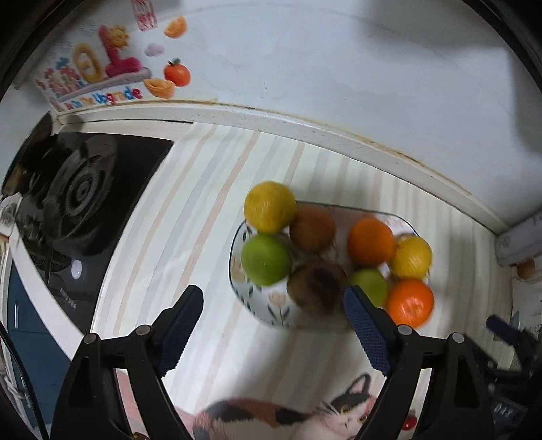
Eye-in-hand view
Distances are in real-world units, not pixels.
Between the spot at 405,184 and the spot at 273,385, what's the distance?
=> 38.6 centimetres
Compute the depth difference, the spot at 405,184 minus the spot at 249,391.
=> 10.2 centimetres
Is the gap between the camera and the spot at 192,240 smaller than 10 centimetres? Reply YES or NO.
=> NO
